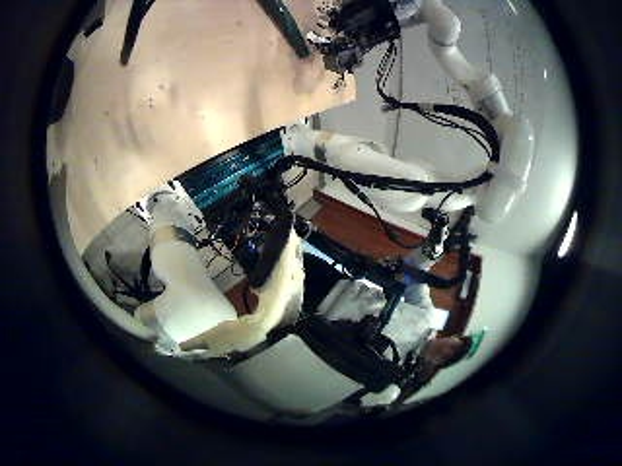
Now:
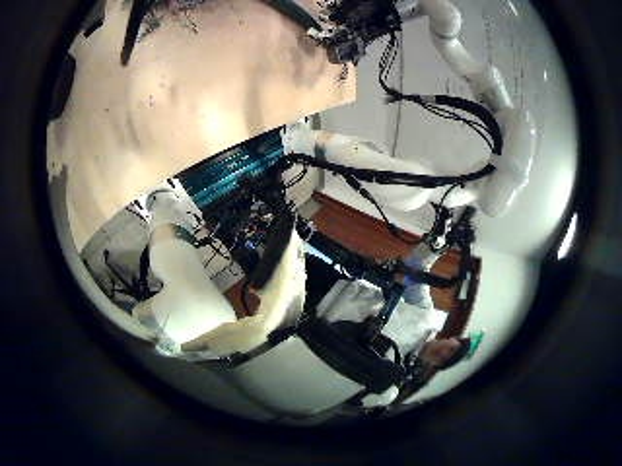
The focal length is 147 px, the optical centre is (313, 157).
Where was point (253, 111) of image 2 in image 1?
[253, 111]
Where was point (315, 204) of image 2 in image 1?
[316, 204]
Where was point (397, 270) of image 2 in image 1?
[398, 270]
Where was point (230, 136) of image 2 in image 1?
[230, 137]
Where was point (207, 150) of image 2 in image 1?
[207, 152]
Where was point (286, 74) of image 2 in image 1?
[286, 76]
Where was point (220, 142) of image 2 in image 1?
[220, 144]
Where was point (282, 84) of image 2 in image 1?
[282, 85]
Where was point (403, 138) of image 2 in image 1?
[403, 138]
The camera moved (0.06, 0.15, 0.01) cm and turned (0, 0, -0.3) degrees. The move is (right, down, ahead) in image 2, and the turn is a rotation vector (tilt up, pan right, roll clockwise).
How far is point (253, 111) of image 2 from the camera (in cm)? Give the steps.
In image 1: (253, 111)
Lens distortion: small
With the camera's turn undone = (253, 111) rotated by (0, 0, 0.3) degrees = (253, 111)
Shift in x = 253 - 253 = 0 px, too small to triangulate
Depth: about 33.9 cm
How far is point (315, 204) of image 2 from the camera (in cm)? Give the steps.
In image 1: (316, 204)
Lens distortion: small
With the camera's turn undone = (316, 204) rotated by (0, 0, 0.3) degrees = (316, 204)
Shift in x = 316 - 315 = 1 px, too small to triangulate
Depth: about 189.9 cm
